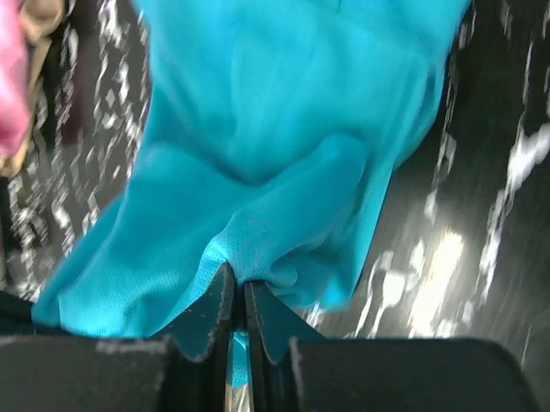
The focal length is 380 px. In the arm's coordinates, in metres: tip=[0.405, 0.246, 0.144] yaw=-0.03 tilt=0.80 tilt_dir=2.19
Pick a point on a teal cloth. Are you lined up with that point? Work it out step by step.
Teal cloth: at (296, 92)
Spot straight below the gripper: (344, 207)
Gap right in the image ≈ -0.025 m
Gap up in the image ≈ 0.073 m
Image right, in the arm's axes = (cos(yaw), sin(yaw)) = (cos(-0.03), sin(-0.03)) = (1.000, -0.030)
Image up, in the arm's axes = (-sin(yaw), cos(yaw)) = (0.030, 1.000)
Move = gap right × image right + gap up × image up = -0.025 × (1.000, -0.030) + 0.073 × (0.030, 1.000) = (-0.023, 0.074) m
Goal = tip + move = (0.405, 0.246) + (-0.023, 0.074) = (0.382, 0.320) m
Distance to move = √((-0.023)² + 0.074²) = 0.077 m
Lined up (within 0.02 m)? 0.077 ≥ 0.02, so no
